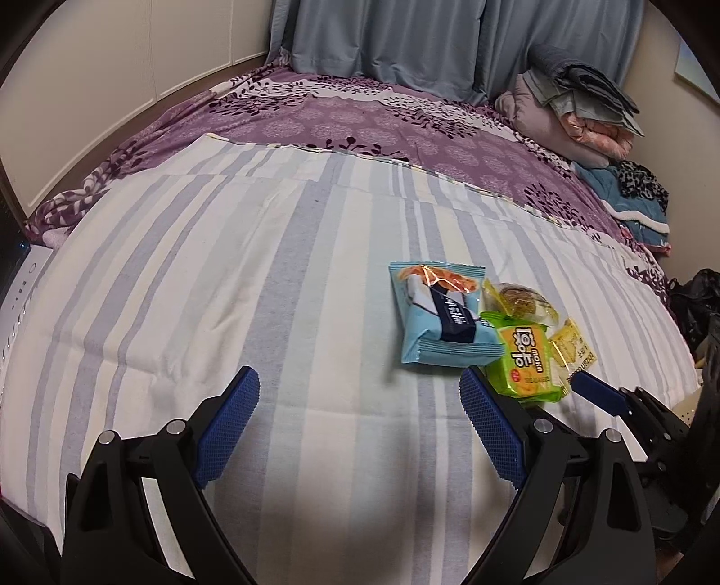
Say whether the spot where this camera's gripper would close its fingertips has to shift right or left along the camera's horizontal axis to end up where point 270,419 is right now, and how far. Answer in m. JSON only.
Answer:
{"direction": "left", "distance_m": 0.052}

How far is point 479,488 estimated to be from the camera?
0.443 feet

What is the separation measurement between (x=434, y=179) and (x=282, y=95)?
1.993 ft

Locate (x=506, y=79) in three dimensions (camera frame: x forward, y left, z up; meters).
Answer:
(0.931, -0.761, 1.099)

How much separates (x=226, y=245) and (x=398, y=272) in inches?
6.15

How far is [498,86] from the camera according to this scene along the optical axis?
0.969m

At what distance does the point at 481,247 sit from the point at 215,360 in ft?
0.942

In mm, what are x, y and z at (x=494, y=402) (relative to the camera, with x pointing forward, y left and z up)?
(84, -48, -38)

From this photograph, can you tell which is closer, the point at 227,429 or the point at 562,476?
the point at 562,476

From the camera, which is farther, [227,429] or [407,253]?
[407,253]

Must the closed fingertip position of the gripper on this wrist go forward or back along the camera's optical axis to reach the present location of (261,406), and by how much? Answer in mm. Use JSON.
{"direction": "forward", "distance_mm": 23}

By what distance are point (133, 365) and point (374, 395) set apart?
17.5 centimetres

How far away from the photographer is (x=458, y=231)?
1.001 feet

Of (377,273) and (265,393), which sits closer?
(265,393)

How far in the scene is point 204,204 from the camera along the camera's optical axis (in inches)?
10.51

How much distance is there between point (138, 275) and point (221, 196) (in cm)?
13.6

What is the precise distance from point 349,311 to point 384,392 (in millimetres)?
67

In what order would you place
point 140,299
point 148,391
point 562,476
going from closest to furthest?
point 562,476 → point 148,391 → point 140,299

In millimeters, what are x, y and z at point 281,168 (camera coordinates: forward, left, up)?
(412, 125, 209)

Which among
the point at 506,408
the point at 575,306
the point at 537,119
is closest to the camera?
the point at 506,408

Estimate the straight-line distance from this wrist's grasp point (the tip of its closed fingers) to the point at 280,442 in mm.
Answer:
70

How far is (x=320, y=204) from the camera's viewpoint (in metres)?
0.290

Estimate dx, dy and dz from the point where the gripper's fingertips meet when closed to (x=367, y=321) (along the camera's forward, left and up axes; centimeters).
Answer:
(7.3, -0.8, 1.5)

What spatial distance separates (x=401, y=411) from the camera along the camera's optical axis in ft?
0.537

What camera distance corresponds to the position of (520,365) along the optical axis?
16.7 cm

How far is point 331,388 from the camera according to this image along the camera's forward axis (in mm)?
168

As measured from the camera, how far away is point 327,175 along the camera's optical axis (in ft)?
1.360
